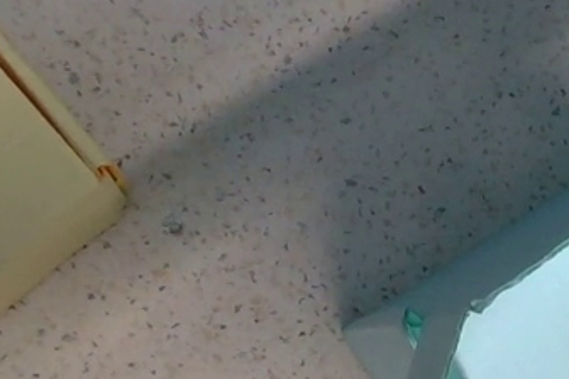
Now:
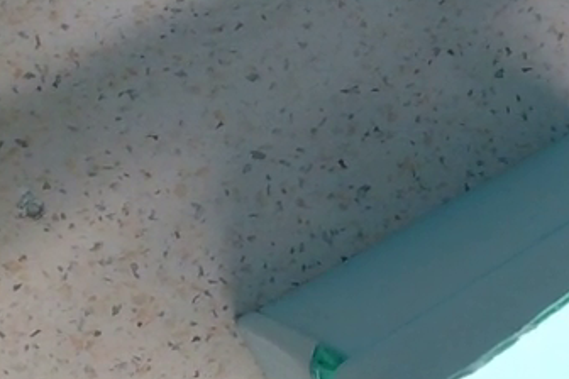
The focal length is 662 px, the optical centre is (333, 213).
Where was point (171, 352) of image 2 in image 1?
[282, 344]
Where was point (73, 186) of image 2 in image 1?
[205, 209]
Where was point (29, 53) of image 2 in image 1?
[173, 107]
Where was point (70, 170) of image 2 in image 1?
[203, 196]
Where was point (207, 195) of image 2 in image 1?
[310, 216]
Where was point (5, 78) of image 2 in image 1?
[156, 127]
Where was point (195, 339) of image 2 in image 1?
[301, 334]
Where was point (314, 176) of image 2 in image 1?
[397, 200]
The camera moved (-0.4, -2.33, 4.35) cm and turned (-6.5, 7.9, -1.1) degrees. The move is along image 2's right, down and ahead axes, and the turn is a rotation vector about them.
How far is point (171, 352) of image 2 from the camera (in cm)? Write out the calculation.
Same point in image 1: (282, 344)
Lens distortion: small
With the camera's turn undone = (282, 344) rotated by (6.5, -7.9, 1.1) degrees = (188, 267)
Disparity in y = 267 - 352 = -85 px
Pixels from centre = 267 - 213 = 54 px
Depth = (focal length * move down - pixels from centre * move ahead) / disparity = (662 * (-2.33) - 54 * 4.35) / (-85) = (-1542.46 - 234.9) / (-85) = -1777.36 / (-85) = 20.9 cm
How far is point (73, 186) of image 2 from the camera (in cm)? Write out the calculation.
Same point in image 1: (205, 209)
Lens distortion: small
With the camera's turn undone = (205, 209) rotated by (6.5, -7.9, 1.1) degrees = (106, 128)
Disparity in y = 128 - 186 = -58 px
Pixels from centre = 128 - 213 = -85 px
Depth = (focal length * move down - pixels from centre * move ahead) / disparity = (662 * (-2.33) - (-85) * 4.35) / (-58) = (-1542.46 - (-369.75)) / (-58) = -1172.71 / (-58) = 20.2 cm
